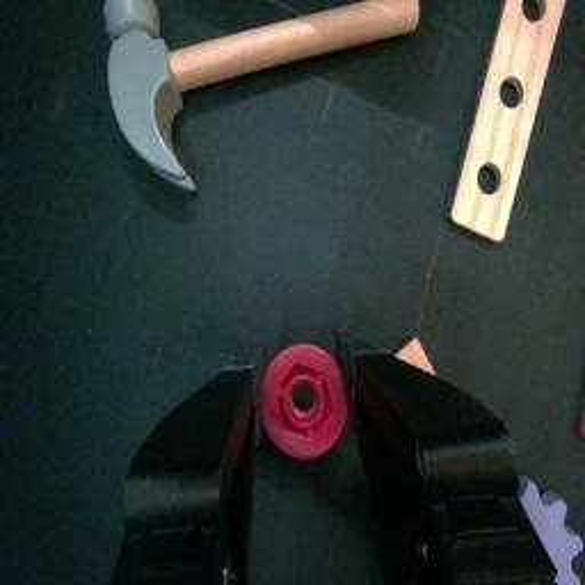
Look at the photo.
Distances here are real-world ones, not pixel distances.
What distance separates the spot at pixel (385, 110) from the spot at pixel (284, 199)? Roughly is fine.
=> Around 2 inches, point to point.
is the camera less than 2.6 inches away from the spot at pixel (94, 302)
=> No
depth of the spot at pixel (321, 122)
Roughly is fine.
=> Somewhere near 6 inches.
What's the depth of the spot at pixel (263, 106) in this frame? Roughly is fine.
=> I'd say 6 inches.
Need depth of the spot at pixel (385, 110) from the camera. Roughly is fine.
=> Its depth is about 6 inches.
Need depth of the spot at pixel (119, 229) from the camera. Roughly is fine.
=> 6 inches, roughly.
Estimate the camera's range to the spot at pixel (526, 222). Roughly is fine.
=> Roughly 6 inches.
